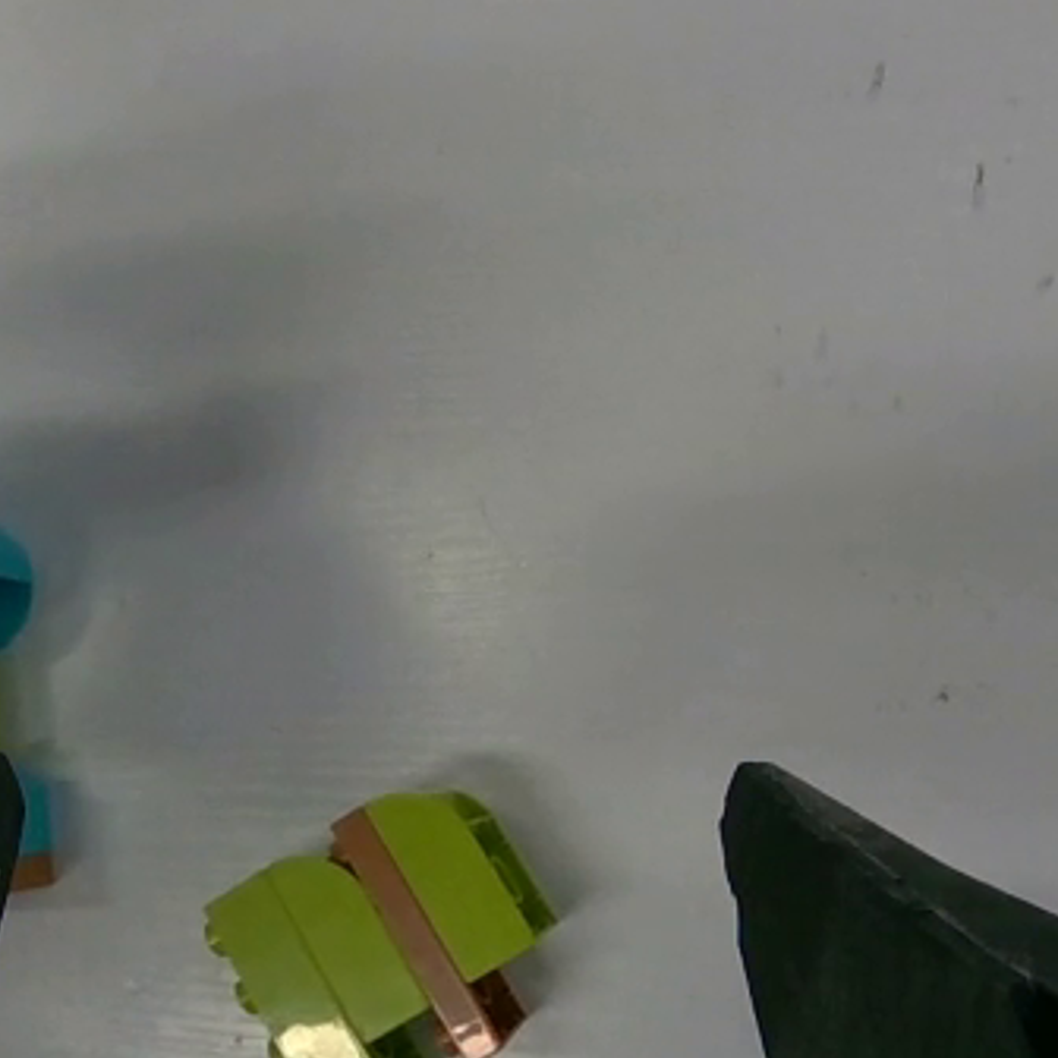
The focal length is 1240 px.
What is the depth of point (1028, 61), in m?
0.29
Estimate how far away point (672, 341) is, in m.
0.31
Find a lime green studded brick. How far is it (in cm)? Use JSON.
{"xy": [480, 917], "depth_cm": 27.9}
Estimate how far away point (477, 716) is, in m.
0.31
